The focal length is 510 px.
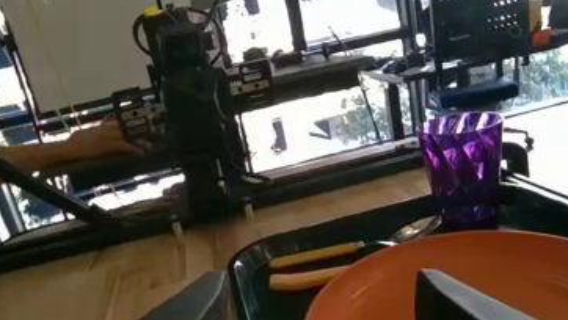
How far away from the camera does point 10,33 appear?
286.9 cm

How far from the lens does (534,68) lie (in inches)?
141.24

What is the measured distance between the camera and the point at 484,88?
338.6 cm

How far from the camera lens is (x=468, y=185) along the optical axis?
1.880ft

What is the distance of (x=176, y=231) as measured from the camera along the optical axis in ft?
2.395

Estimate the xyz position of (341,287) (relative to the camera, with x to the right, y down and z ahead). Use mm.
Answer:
(49, 110, 433)

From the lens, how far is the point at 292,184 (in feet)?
2.613

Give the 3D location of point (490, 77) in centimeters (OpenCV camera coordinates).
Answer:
(137.2, -54.0, 346.8)

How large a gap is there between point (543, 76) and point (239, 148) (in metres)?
3.429

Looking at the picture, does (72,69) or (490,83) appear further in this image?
(490,83)

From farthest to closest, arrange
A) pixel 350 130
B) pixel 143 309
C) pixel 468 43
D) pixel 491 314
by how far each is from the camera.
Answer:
1. pixel 350 130
2. pixel 468 43
3. pixel 143 309
4. pixel 491 314

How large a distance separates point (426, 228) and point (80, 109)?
9.289 ft

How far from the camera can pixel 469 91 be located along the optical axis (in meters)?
3.378

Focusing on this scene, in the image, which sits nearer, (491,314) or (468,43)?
(491,314)

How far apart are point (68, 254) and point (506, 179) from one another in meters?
0.617

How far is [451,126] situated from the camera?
592mm

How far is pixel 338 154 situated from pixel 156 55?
410 millimetres

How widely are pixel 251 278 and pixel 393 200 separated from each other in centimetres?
25.4

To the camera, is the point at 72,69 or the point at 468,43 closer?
the point at 468,43

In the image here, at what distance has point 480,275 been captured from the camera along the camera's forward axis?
0.438 meters

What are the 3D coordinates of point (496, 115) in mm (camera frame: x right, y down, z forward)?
(243, -50, 594)

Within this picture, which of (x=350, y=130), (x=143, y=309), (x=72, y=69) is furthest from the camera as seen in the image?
(x=350, y=130)
